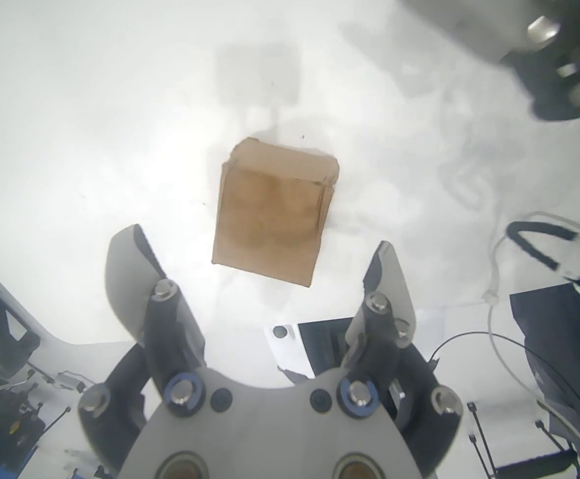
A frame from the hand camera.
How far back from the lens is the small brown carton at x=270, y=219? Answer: 146 millimetres
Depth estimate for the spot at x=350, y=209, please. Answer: 235 millimetres
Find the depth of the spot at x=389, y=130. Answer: 197 millimetres
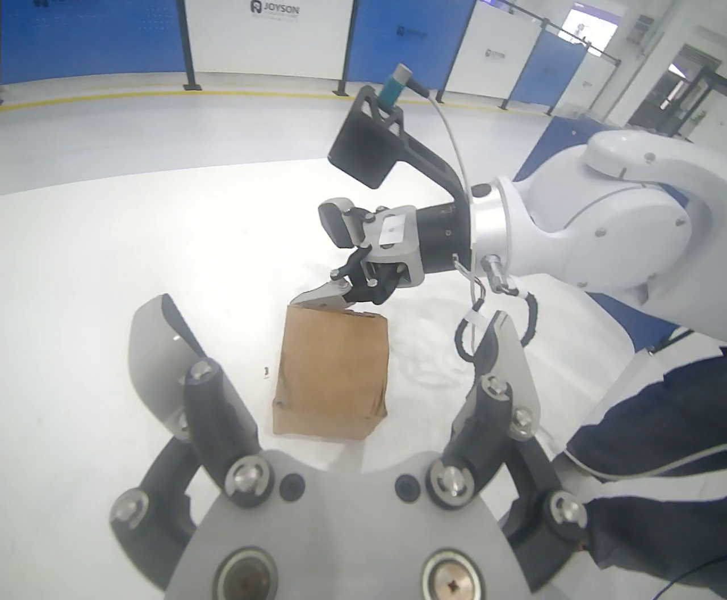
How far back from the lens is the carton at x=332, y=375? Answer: 194 millimetres
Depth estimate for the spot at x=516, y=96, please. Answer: 4066 millimetres
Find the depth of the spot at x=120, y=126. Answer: 1743 millimetres
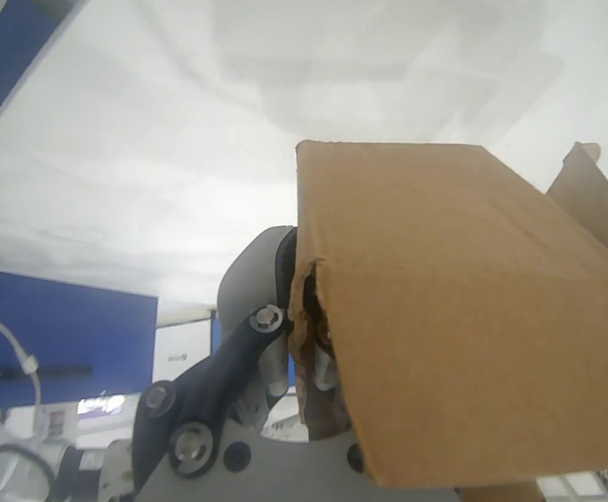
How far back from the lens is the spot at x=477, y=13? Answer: 114 millimetres
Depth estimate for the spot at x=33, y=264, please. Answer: 351 millimetres
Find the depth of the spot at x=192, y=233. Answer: 300 millimetres
